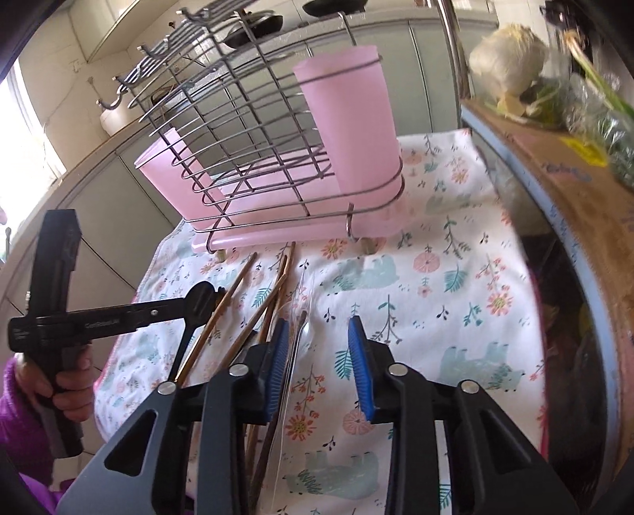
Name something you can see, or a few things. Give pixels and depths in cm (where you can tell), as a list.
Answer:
- clear utensil (301, 337)
- cabbage (507, 60)
- chopsticks (274, 293): 21.8 cm
- cardboard box (563, 166)

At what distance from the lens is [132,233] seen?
0.771 meters

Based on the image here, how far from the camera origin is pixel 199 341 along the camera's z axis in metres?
0.210

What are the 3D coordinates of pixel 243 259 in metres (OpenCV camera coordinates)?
(-0.088, -0.002, 0.277)

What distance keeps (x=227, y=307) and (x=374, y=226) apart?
16.7 cm

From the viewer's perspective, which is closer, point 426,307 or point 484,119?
point 426,307

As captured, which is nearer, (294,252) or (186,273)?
(294,252)

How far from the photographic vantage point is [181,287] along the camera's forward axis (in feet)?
0.950

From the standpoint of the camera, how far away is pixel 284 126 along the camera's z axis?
0.935 meters

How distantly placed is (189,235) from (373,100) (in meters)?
0.343

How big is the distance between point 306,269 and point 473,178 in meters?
0.211

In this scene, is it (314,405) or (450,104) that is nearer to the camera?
(314,405)

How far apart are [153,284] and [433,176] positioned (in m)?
0.420

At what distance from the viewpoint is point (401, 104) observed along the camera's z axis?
2.561ft

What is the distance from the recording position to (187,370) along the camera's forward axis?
0.627ft

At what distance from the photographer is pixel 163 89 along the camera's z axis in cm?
92.3

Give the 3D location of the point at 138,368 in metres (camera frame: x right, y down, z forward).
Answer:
(-0.229, 0.136, 0.225)

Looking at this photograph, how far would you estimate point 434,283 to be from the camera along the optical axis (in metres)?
0.180
